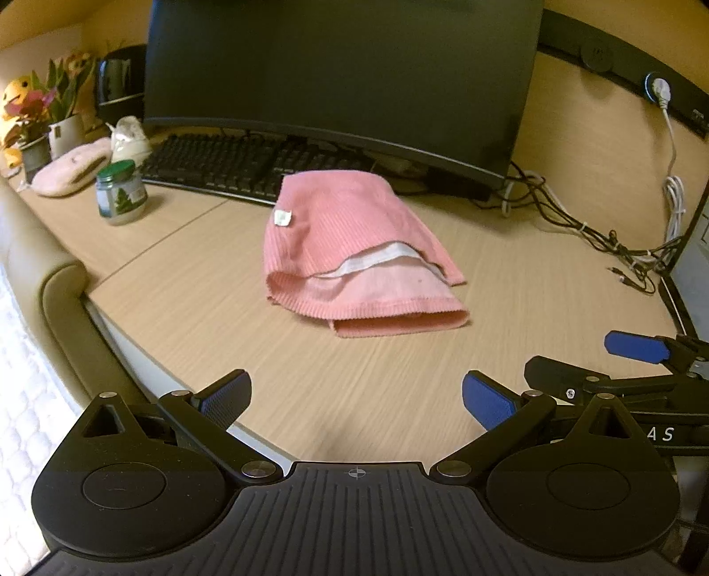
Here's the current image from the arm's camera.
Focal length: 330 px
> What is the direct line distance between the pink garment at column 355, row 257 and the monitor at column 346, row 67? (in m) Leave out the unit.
0.278
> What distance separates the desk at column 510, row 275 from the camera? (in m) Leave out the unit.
0.385
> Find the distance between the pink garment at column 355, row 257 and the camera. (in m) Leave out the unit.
0.283
